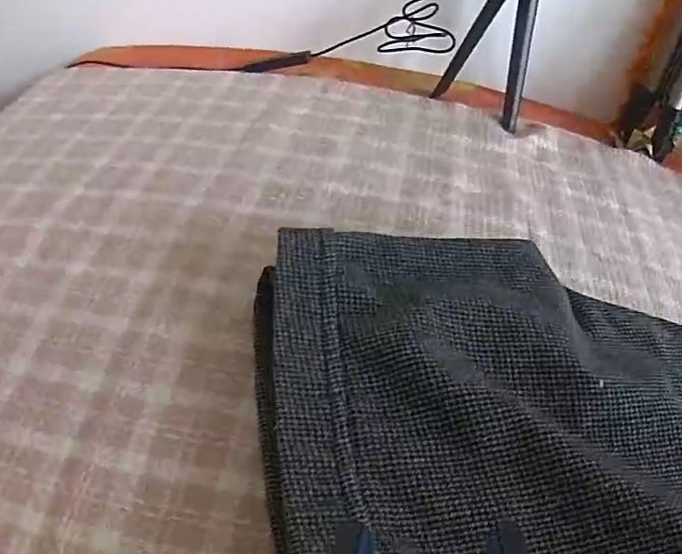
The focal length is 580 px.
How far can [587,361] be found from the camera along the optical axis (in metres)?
0.27

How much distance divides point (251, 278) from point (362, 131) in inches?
7.90

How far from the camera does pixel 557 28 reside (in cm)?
54.5

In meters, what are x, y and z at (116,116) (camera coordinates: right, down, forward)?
(-0.197, -0.145, 0.467)

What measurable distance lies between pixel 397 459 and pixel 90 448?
0.449ft

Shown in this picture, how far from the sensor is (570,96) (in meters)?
0.59

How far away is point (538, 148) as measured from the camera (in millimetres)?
499

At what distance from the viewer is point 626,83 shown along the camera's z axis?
558 millimetres

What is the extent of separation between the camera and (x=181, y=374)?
26.9 cm

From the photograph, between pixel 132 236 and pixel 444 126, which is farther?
pixel 444 126

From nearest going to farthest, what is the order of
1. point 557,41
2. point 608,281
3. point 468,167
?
point 608,281 < point 468,167 < point 557,41

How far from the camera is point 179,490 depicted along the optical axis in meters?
0.22

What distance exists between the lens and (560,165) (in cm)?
48.4

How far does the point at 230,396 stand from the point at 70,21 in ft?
1.90

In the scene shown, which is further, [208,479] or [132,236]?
[132,236]

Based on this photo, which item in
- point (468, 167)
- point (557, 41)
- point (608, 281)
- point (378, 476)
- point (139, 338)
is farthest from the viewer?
point (557, 41)

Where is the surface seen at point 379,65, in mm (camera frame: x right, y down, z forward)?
(34, -232, 604)

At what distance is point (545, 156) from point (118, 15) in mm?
500

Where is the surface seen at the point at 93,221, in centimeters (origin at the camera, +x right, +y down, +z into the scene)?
(-16.1, -4.1, 35.4)

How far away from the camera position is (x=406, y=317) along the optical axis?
0.28 metres

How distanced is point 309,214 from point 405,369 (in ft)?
0.50

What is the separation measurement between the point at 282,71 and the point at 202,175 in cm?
22.0
